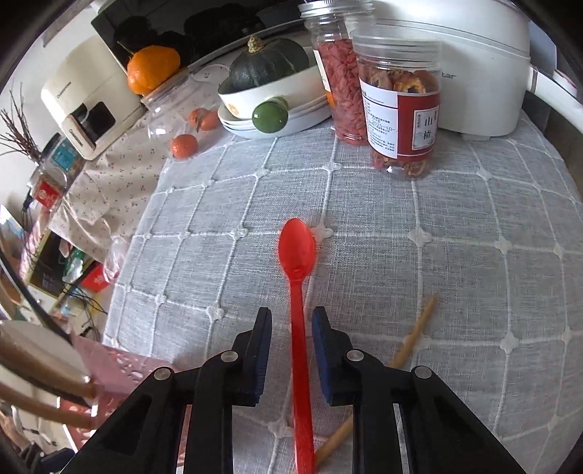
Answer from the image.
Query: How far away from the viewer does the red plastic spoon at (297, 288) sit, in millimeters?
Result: 144 millimeters
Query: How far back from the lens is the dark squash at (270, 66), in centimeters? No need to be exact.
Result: 17 centimeters
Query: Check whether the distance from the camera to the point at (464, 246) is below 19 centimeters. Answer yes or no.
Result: yes
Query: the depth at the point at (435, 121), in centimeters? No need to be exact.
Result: 11 centimeters
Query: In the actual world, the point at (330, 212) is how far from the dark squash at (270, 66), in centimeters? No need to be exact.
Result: 17 centimeters
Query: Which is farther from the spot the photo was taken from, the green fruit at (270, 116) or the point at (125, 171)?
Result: the point at (125, 171)
